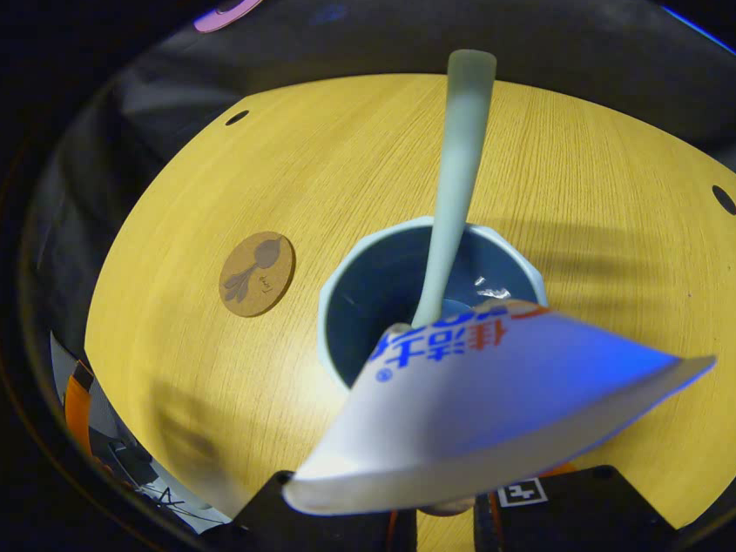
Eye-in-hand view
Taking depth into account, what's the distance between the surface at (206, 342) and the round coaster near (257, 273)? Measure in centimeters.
9.1 centimeters.
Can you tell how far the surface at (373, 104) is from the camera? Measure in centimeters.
31.2 centimeters.
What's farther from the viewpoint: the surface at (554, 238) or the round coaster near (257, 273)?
The round coaster near (257, 273).
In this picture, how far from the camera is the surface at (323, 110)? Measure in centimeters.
33.7 centimeters.
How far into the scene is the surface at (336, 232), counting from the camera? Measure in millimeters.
233 millimeters.
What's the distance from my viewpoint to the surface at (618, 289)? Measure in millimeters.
145 millimeters.
